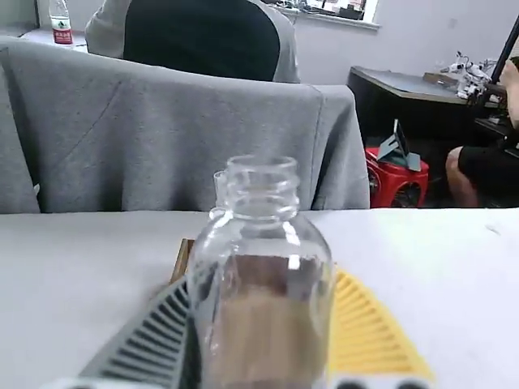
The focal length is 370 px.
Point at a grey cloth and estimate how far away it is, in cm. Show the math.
Pixel: (122, 135)
Opposite edges: (27, 125), (357, 121)
Apparent size = √((357 - 27)² + (125 - 121)²) = 330 px
Actual size ≈ 43.5 cm
Distance = focal length × actual size / apparent size = 370 × 43.5 / 330 = 48.8 cm
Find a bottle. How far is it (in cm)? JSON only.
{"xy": [260, 273], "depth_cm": 9.3}
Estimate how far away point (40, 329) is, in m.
0.324
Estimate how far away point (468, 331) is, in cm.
39.3
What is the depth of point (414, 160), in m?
1.651
